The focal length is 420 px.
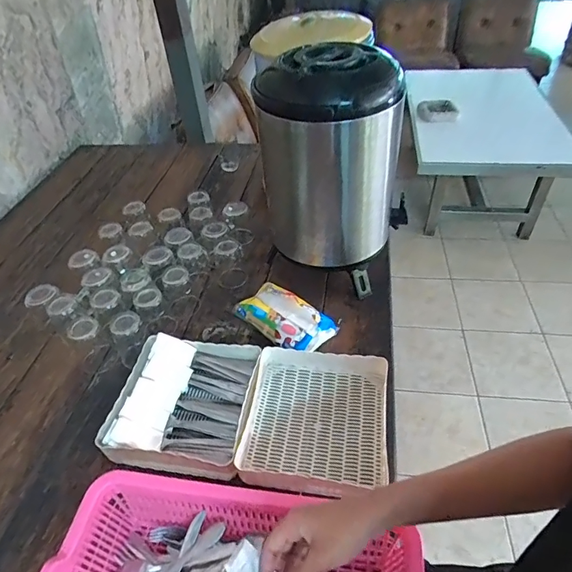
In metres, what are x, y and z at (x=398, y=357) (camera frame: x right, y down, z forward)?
(0.423, 0.269, 1.567)

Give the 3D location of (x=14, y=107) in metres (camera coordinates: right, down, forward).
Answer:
(-0.786, -0.517, 1.202)

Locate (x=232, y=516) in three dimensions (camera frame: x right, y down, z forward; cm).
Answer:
(-6.6, 28.6, 51.5)

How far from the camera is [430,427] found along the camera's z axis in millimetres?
1385

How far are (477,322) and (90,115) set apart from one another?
5.322 ft

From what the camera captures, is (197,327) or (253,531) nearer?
(253,531)

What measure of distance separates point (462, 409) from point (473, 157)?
177.2cm

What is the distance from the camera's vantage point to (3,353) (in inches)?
32.75

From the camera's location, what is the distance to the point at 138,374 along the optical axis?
0.697 meters

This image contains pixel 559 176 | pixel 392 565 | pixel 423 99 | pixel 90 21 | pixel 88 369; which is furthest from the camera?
pixel 423 99

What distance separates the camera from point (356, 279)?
0.856 m

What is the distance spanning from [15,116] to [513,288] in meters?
1.899

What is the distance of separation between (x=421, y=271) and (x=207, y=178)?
40.58 inches

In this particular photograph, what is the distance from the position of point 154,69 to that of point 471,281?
1740 mm

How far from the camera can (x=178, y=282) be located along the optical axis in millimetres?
816

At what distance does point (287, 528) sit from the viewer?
40.7 centimetres

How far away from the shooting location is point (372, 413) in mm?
669

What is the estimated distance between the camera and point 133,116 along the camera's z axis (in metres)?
1.815

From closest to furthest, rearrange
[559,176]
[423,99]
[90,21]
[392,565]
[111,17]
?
[392,565]
[90,21]
[111,17]
[559,176]
[423,99]

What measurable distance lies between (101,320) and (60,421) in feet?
0.604

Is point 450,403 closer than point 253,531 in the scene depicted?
No

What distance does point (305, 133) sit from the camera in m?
0.638

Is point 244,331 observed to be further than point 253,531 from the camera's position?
Yes
